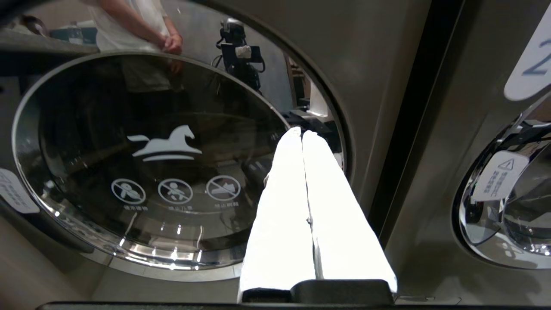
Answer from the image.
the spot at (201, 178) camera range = 44 centimetres
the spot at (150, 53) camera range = 31 centimetres
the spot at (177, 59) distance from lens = 32 centimetres
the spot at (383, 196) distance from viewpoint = 53 centimetres
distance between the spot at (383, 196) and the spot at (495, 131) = 20 centimetres
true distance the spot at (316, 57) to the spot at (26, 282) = 80 centimetres
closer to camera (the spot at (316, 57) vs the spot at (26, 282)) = The spot at (316, 57)
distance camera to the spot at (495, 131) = 39 centimetres
